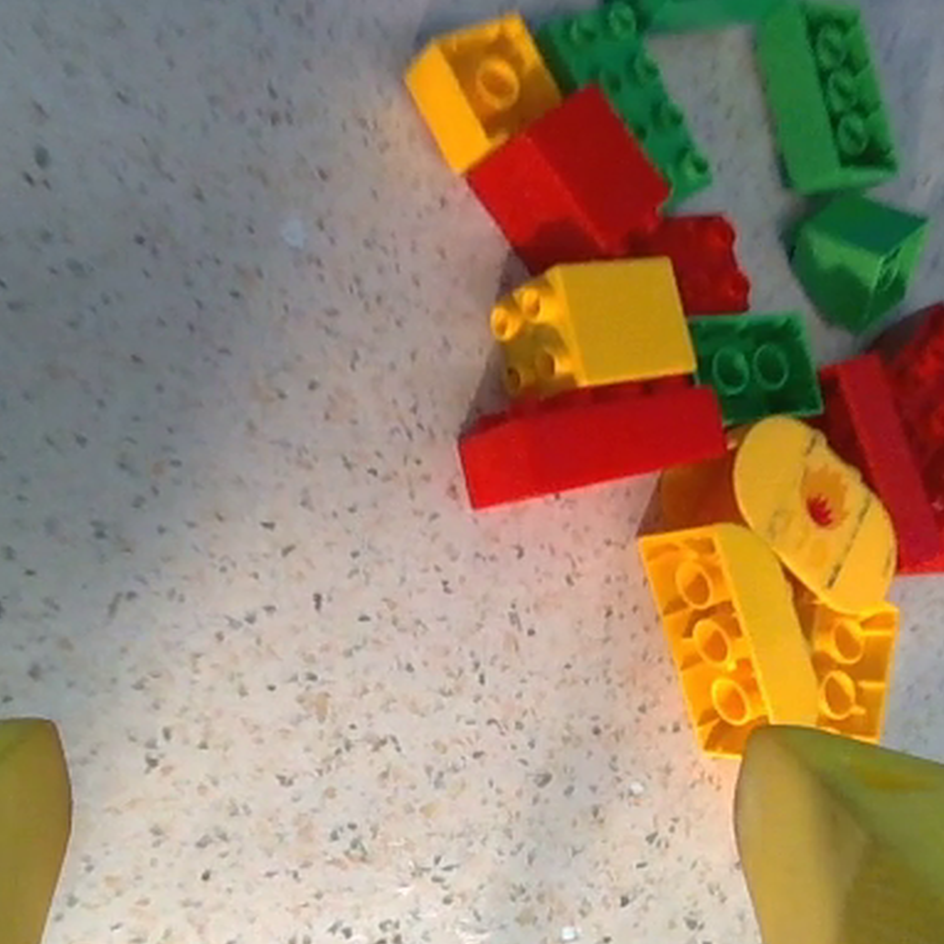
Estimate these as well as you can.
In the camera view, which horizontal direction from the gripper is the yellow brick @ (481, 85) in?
right

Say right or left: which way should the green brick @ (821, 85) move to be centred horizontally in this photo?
left

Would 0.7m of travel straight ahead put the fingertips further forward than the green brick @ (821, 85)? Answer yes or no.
Yes

